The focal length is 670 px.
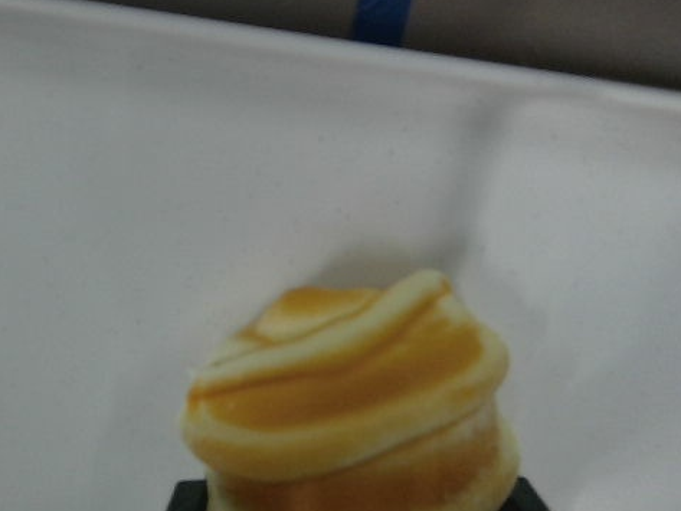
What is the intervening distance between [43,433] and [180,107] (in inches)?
3.36

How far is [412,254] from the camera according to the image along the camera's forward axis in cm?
14.2

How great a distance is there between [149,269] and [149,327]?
14mm

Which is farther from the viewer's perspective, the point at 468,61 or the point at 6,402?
the point at 6,402

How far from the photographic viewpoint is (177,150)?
13.2 centimetres

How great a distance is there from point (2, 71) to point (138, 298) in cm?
5.3

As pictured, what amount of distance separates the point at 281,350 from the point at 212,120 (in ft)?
0.154

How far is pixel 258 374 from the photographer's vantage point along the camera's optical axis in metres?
0.123

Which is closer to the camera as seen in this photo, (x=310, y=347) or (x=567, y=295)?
(x=310, y=347)

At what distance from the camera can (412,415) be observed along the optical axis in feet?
0.392

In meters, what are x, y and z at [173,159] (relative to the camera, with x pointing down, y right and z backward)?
(-0.019, -0.033, -0.133)

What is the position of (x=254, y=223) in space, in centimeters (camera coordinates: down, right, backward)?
(-0.7, -1.8, -13.8)

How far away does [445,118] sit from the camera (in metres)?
0.132

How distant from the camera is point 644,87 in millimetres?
134

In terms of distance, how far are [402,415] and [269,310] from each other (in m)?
0.038

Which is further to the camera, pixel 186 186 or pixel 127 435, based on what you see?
pixel 127 435

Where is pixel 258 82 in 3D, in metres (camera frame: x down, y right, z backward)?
(-0.033, -0.016, -0.128)

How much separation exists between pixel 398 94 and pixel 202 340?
67mm

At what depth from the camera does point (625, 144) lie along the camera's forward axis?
135 mm

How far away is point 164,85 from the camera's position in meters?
0.127

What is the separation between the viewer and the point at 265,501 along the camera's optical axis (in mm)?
121
